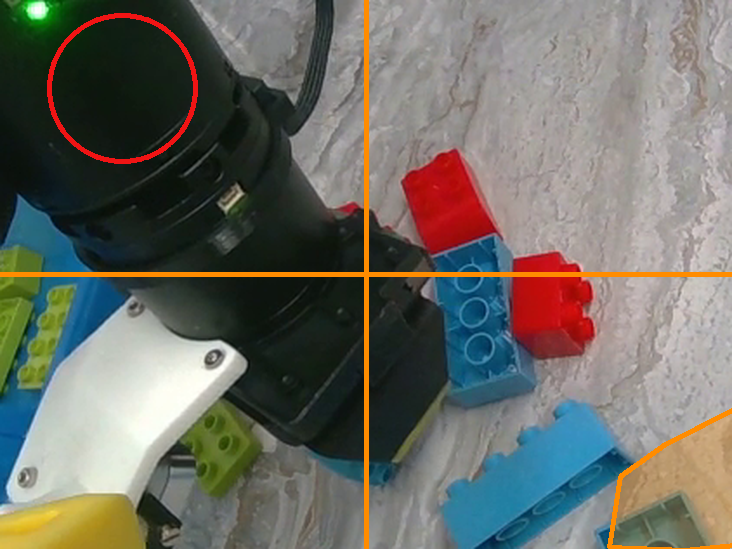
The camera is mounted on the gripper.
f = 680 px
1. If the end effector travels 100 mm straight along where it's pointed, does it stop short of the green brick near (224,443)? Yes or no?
yes
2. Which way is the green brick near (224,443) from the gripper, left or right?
left
